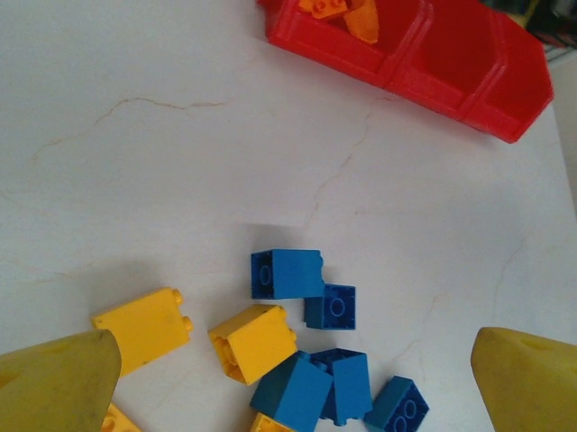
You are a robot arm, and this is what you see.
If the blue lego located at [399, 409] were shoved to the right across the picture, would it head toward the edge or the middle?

the edge

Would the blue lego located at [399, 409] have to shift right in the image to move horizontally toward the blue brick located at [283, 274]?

no

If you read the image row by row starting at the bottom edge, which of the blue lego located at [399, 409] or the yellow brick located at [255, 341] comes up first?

the blue lego

